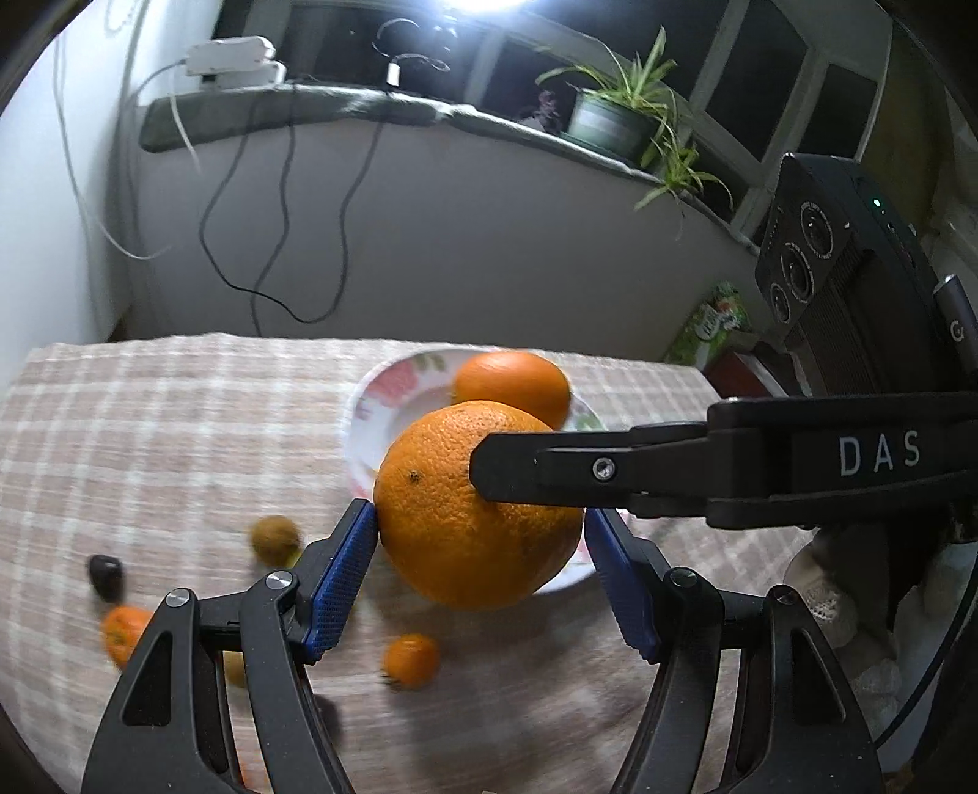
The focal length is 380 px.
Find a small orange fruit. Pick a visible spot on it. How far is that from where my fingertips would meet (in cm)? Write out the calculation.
Where the fingertips would meet: at (481, 504), depth ≈ 13.1 cm
Small orange fruit: at (518, 378), depth ≈ 21.4 cm
Ahead = object depth - fingertip depth = 21.4 - 13.1 = 8.3 cm
Right of the fingertips ≈ 2.0 cm
Down from the fingertips ≈ -5.0 cm
Straight-line distance = sqrt(ahead^2 + right^2 + down^2) = sqrt(8.3^2 + 2.0^2 + (-5.0)^2) = 9.9 cm
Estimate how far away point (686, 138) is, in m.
1.121
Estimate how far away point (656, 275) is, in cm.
70.3
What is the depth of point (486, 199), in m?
0.497
